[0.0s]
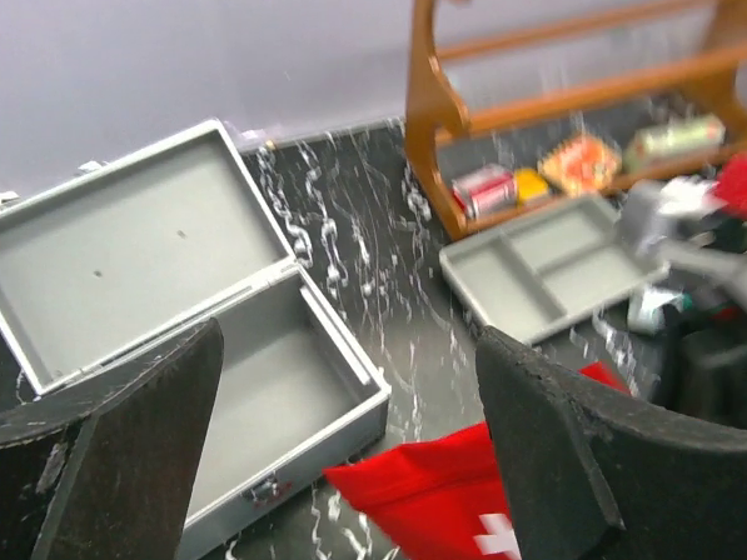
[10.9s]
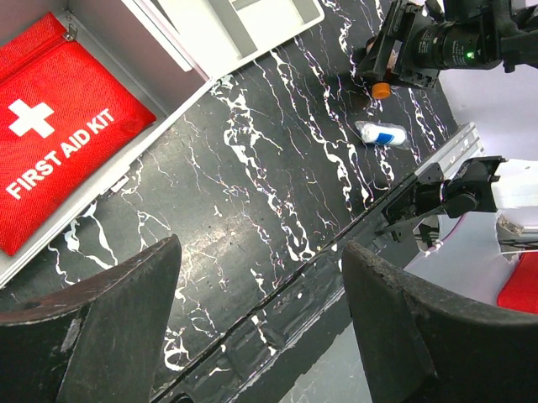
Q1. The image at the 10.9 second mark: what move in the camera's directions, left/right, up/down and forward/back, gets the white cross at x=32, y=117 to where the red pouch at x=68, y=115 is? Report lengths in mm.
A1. Right: 22 mm, up: 6 mm, forward: 16 mm

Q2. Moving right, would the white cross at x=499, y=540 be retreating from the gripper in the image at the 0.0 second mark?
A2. Yep

